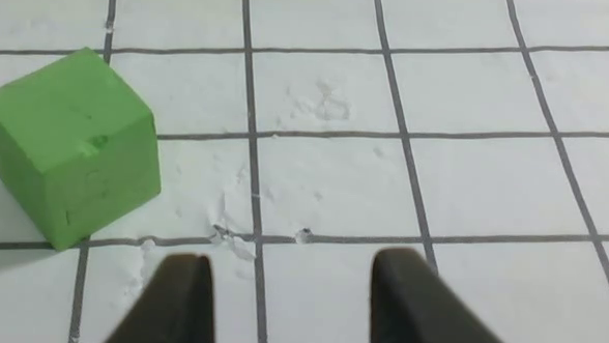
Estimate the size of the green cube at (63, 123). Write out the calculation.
Physical span ≈ 4.7 cm
Edge pixels: (32, 72), (119, 217)
Span in pixels = √((119 − 32)² + (217 − 72)²) = 169 px
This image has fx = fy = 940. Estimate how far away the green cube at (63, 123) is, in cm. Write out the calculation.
Distance from the camera = focal length × physical span ÷ span in pixels = 940 × 4.7 ÷ 169 = 26.1 cm
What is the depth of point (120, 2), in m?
0.340
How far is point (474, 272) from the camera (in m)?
0.258
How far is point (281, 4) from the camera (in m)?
0.342
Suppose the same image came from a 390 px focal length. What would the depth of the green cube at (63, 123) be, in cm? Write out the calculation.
Distance from the camera = focal length × physical span ÷ span in pixels = 390 × 4.7 ÷ 169 = 10.8 cm
